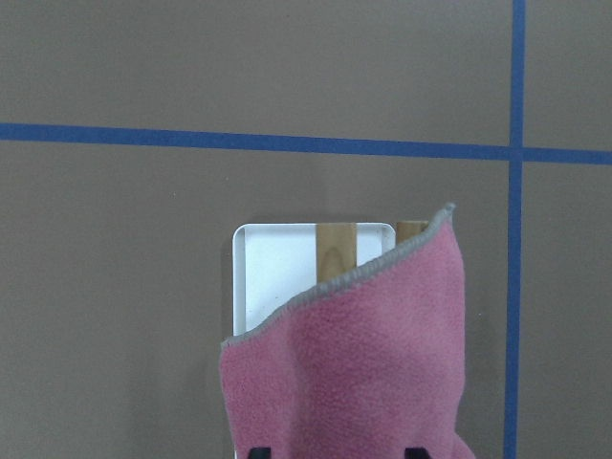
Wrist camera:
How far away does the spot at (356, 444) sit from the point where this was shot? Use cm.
16.1 cm.

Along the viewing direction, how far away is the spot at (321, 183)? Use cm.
29.2 cm.

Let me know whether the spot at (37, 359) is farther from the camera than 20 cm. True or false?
True.

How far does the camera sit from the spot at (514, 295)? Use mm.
317 mm.

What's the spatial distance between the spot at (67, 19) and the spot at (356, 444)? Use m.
0.280 m.

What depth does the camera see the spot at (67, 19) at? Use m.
0.265 m.

